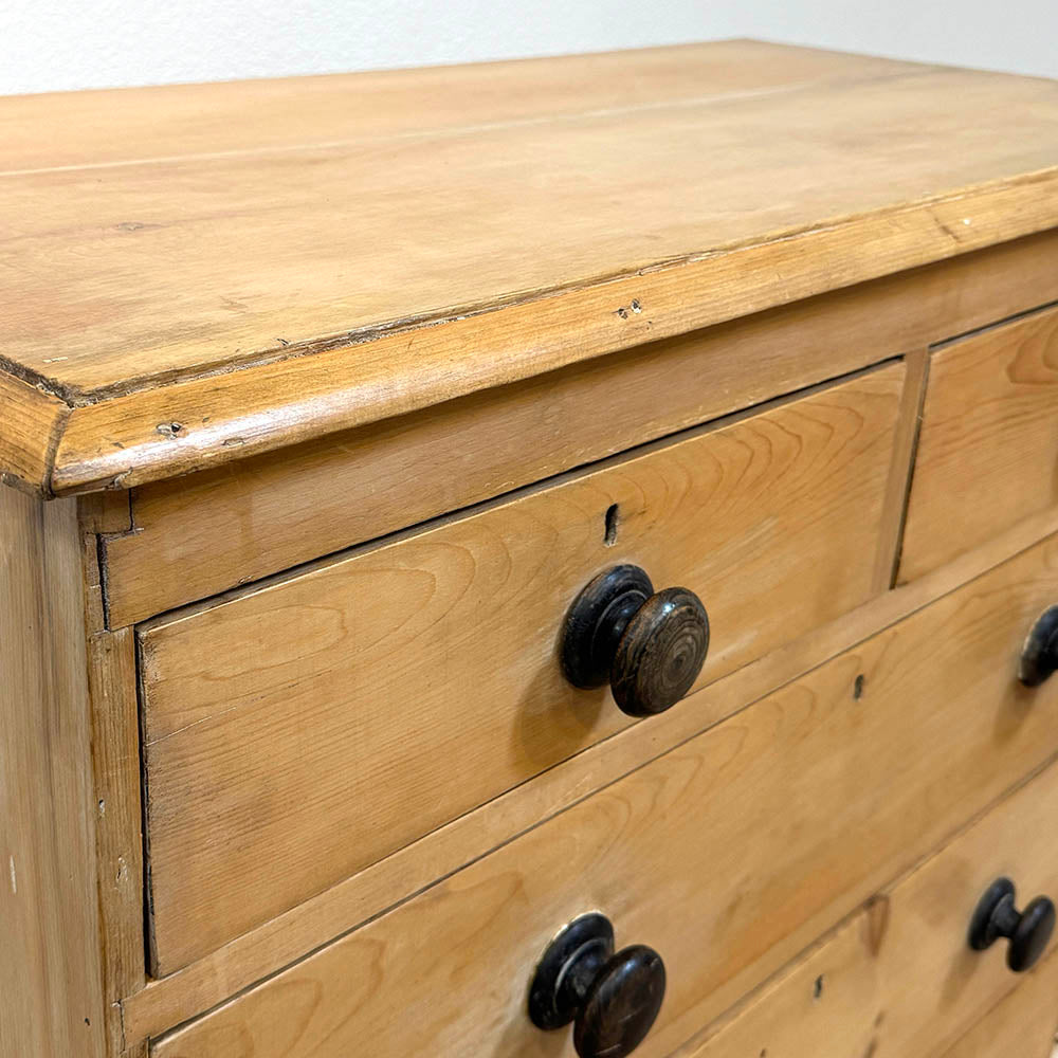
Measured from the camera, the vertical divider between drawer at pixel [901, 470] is 127.6 cm away.
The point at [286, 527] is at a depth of 92.3 cm.
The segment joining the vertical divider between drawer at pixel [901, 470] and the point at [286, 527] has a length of 48.7 cm.
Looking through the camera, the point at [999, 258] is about 127.7 cm away.
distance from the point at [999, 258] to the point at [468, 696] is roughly 46.7 cm
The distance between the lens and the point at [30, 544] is 89.9 cm.
